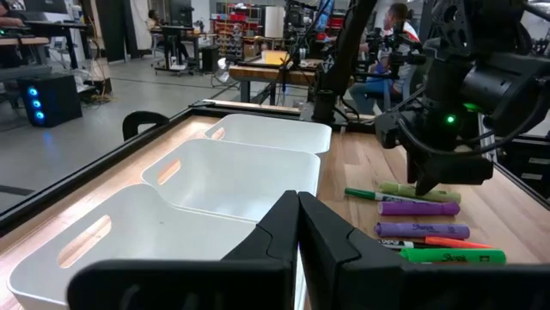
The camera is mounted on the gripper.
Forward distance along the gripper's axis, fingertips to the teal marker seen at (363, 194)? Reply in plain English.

Along the tool axis, the teal marker seen at (363, 194) sits beyond the tool tip by 0.294 m.

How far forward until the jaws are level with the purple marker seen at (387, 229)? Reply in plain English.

The approach depth from the fingertips to the purple marker seen at (387, 229) is about 0.204 m.

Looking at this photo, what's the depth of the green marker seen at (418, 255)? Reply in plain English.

Looking through the camera, the green marker seen at (418, 255) is about 0.312 m away.

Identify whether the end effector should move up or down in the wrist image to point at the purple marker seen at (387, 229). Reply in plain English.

In the wrist camera image, pointing straight at the purple marker seen at (387, 229) requires the gripper to move down.

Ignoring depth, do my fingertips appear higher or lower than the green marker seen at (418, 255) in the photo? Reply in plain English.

In the photo, the fingertips appear higher than the green marker seen at (418, 255).

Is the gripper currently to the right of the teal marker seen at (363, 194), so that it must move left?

nope

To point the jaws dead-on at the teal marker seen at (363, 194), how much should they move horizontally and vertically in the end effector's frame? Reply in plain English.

The sideways and vertical offset from the gripper's axis to the teal marker seen at (363, 194) is 0.125 m right and 0.148 m down.

